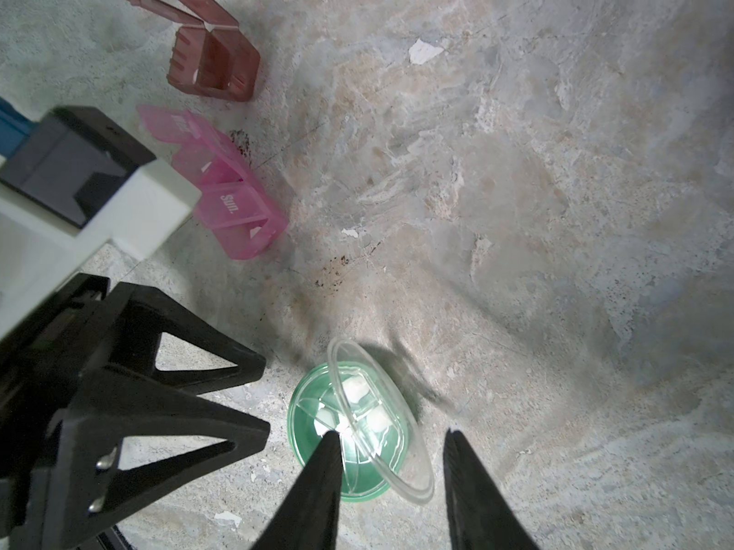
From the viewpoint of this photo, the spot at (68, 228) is 11.2cm away.
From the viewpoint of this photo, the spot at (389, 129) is 19.5cm away.
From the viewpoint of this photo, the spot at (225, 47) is 22.2cm away.
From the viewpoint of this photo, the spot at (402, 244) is 19.0cm away.
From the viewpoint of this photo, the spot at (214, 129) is 21.3cm away.
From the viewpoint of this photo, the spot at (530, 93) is 17.0cm away.
